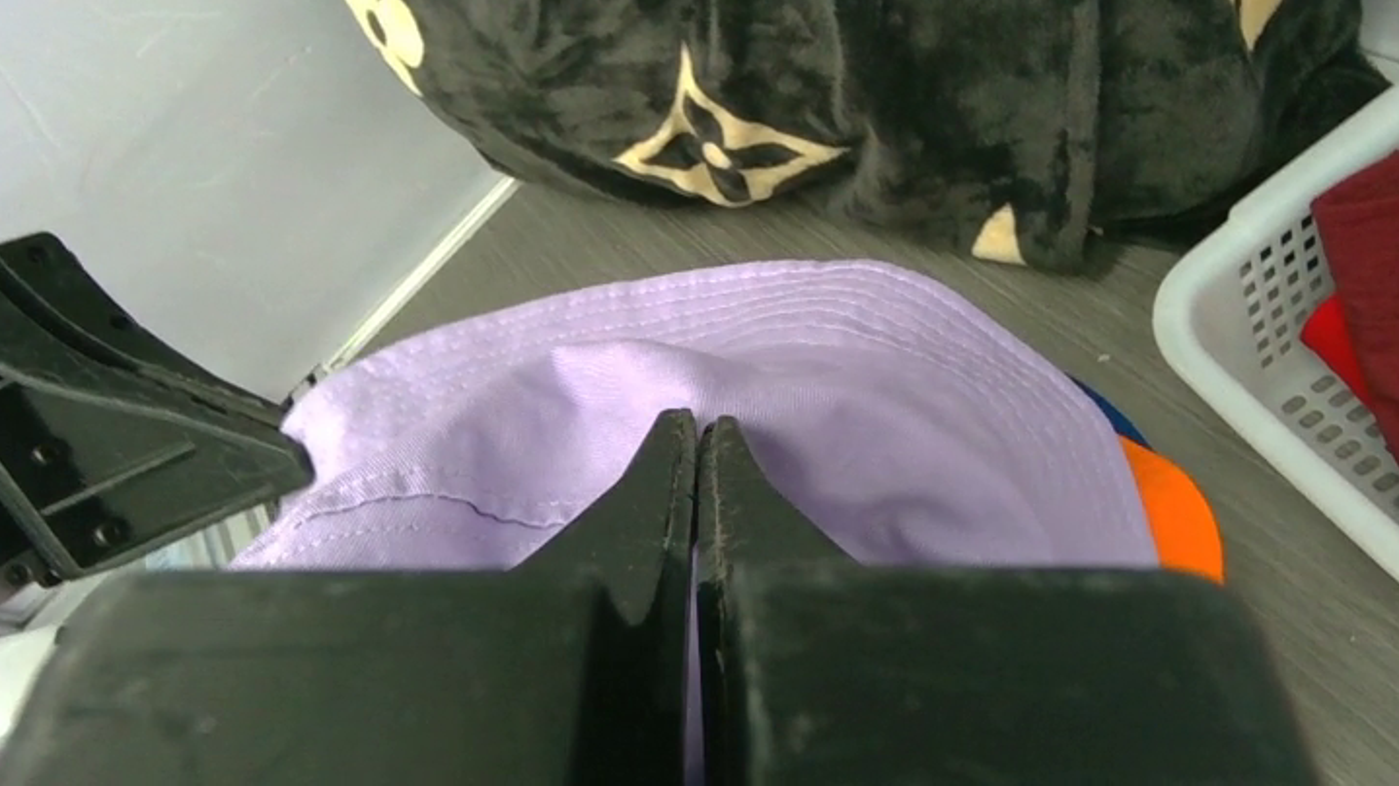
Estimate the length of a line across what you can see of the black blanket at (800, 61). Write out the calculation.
Actual size ≈ 56.8 cm
Opposite edges: (388, 61), (1364, 61)
Size in pixels = 1364 − 388 = 976 px
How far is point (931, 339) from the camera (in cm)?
18.1
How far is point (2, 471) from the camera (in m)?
0.239
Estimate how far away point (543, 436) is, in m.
0.195
